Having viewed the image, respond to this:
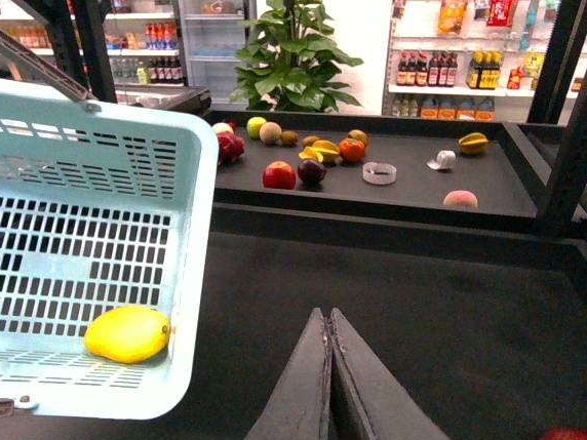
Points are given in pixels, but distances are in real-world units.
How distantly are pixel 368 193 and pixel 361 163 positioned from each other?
21.1cm

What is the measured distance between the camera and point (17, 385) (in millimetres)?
336

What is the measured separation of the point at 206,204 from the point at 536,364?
57.8cm

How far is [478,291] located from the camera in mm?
788

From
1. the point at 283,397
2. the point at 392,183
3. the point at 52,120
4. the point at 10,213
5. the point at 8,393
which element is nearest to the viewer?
the point at 283,397

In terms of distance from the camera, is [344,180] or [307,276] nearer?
[307,276]

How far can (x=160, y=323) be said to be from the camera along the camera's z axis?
45.3cm

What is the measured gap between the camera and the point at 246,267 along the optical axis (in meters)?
0.85

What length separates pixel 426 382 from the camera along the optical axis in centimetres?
61.1

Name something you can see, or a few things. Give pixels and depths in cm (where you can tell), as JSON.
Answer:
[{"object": "potted plant", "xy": [298, 56]}, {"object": "peach-coloured fruit", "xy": [461, 197], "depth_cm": 103.3}, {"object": "starfruit", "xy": [473, 142], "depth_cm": 137.8}, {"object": "white roll", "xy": [378, 172], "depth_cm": 124.4}]

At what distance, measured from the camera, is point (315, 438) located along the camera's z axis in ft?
0.20

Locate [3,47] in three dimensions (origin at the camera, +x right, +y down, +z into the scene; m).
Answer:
(-0.222, -0.132, 0.307)

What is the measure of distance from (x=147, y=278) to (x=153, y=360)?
0.12 metres

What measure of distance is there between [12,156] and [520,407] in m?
0.73

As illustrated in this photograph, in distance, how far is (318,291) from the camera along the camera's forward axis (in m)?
0.79

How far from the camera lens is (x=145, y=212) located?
559mm

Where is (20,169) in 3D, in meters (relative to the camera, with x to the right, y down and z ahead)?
(-0.336, -0.062, 0.490)

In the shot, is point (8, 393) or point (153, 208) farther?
point (153, 208)
